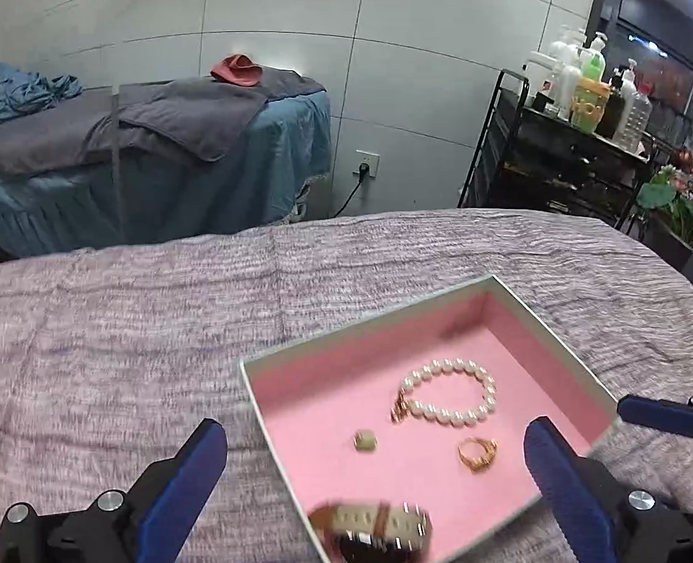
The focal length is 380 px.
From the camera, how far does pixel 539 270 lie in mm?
363

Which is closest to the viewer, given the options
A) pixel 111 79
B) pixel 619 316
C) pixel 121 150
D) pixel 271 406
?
pixel 271 406

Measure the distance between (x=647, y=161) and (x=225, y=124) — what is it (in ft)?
3.01

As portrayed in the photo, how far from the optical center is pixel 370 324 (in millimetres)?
245

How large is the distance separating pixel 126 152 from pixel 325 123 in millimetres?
563

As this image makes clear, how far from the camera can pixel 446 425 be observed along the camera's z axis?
0.23 metres

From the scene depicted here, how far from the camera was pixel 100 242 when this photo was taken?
0.83 metres

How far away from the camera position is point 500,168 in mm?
763

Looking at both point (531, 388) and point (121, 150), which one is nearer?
point (531, 388)

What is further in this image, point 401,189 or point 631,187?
point 401,189

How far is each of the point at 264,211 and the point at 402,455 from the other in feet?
2.39

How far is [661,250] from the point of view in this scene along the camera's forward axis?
1.62 metres

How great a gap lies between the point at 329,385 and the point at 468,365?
0.338ft

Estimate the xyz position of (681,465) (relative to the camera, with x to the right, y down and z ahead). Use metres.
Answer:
(0.259, 0.138, 0.180)

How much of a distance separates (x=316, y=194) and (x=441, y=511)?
1370mm

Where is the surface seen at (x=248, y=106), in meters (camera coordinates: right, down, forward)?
(-0.203, -0.359, 0.704)

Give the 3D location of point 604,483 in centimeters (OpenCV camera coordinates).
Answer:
(6.0, 4.6, 6.4)

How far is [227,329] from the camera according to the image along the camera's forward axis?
0.29m

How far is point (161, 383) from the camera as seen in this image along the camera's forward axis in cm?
24.7

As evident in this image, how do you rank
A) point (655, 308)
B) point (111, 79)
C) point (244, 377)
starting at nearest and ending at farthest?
point (244, 377) → point (655, 308) → point (111, 79)

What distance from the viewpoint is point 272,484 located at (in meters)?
0.20

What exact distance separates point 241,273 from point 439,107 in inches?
42.42
